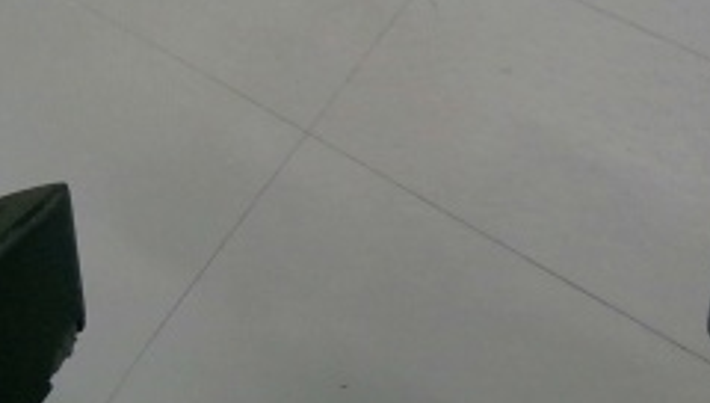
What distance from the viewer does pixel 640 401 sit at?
0.569 ft

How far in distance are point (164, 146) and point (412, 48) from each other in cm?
8.8

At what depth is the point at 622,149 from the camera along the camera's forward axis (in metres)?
0.200

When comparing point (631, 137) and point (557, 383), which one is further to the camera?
point (631, 137)

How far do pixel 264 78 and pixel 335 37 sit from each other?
28 mm

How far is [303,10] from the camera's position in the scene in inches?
8.73

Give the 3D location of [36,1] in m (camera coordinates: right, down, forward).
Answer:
(-0.115, -0.072, 0.225)

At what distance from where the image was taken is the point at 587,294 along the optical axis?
0.604ft

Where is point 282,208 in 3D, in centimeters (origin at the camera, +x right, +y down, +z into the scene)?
(-2.2, 0.2, 19.5)

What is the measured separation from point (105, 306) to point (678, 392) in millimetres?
159

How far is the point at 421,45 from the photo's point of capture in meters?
0.215

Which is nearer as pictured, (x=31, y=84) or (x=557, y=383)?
(x=557, y=383)

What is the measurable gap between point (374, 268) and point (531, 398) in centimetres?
5.4

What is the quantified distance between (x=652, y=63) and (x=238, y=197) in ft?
0.463

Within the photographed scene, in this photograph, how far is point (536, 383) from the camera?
0.575 feet

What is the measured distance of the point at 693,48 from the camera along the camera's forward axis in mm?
213

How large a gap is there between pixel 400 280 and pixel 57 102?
12.7cm

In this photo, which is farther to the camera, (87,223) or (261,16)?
(261,16)

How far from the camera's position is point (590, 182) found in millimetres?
196

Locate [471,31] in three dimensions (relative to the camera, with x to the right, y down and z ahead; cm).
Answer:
(3.9, -5.8, 21.7)

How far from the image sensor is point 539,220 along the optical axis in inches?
7.57
